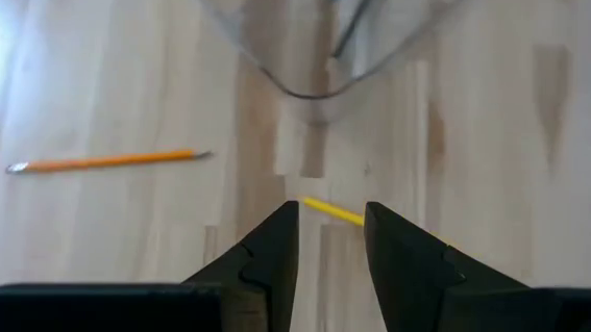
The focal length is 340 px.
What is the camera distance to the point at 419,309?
6.9 cm

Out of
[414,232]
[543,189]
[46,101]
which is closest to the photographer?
[414,232]

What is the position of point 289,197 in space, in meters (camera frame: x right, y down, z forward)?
(-0.005, 0.027, 0.299)

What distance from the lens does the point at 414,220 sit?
0.940 ft

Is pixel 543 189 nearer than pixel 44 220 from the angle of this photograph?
Yes

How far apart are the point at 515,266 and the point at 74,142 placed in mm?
409

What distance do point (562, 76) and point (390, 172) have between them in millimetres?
179

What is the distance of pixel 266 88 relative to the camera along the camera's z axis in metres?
0.31

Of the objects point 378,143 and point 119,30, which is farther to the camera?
point 119,30

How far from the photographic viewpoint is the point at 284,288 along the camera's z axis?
0.241 ft

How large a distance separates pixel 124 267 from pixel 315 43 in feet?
0.88

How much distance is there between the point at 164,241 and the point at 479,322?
295mm

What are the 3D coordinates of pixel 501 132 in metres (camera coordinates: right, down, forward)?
(0.182, -0.029, 0.289)

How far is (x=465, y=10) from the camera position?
30.7 cm

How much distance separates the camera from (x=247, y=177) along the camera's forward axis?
0.998 ft

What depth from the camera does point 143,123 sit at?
31.9cm

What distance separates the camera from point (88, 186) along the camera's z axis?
31.5 centimetres

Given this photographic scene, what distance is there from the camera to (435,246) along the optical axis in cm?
7.4

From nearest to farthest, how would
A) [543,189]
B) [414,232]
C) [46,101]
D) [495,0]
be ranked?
[414,232]
[543,189]
[495,0]
[46,101]

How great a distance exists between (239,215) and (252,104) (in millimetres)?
102

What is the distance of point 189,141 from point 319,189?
127 mm

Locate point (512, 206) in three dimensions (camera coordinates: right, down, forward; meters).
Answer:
(0.185, 0.035, 0.281)
